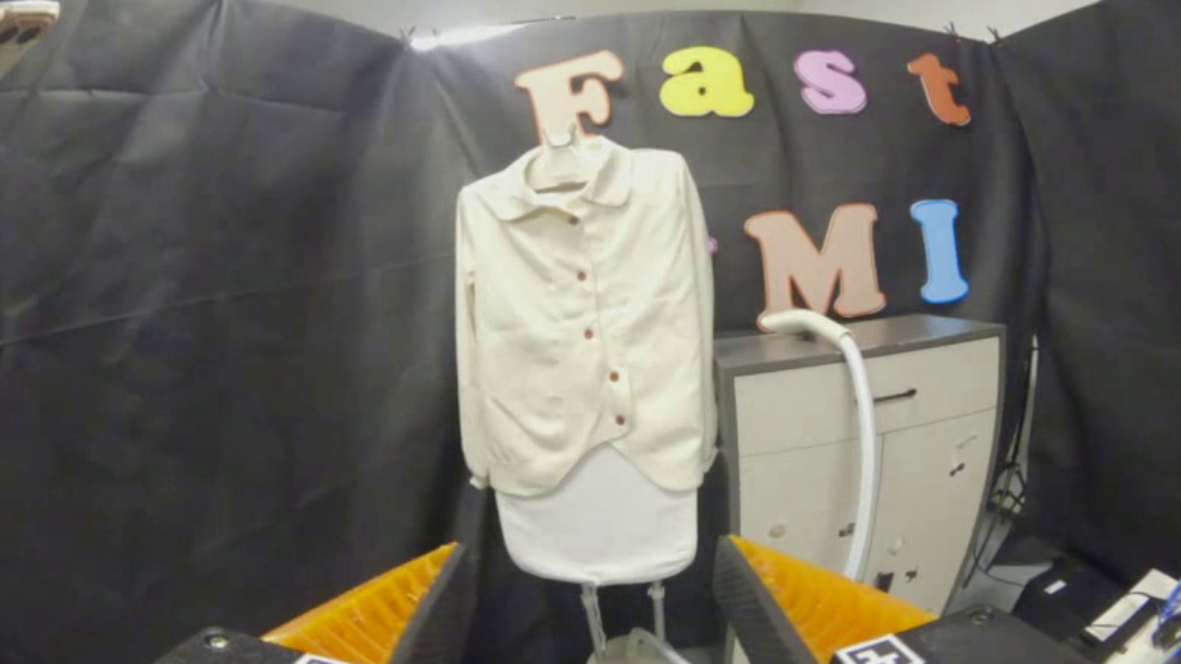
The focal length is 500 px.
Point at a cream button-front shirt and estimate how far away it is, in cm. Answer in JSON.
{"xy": [587, 257], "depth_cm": 76.1}
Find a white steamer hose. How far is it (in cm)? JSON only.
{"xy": [789, 322], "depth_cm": 88.9}
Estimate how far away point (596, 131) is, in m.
1.043
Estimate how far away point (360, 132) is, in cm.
82.5
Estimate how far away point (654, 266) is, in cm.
74.5
